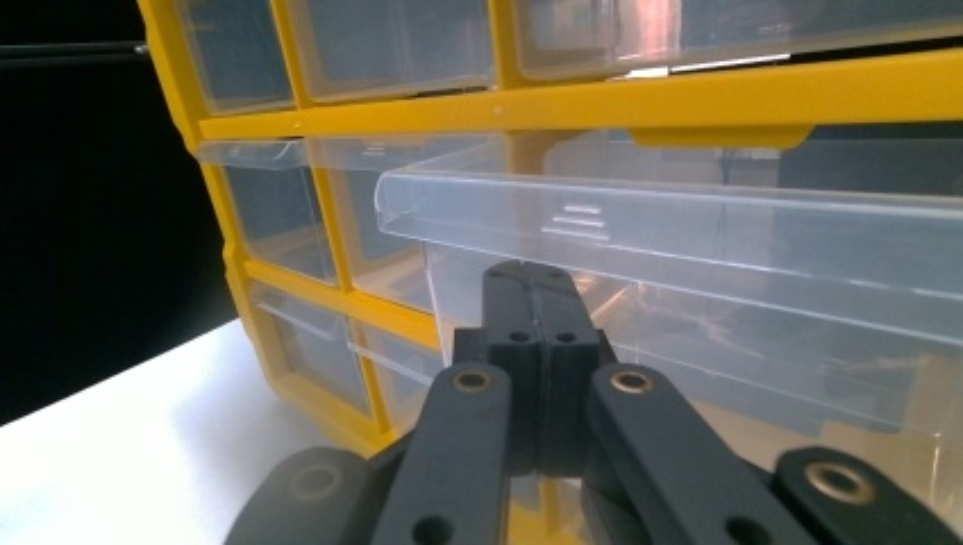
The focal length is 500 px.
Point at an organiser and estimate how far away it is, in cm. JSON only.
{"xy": [582, 37], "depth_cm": 14.1}
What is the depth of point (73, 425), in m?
0.398
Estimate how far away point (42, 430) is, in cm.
39.7
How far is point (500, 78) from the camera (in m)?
0.152
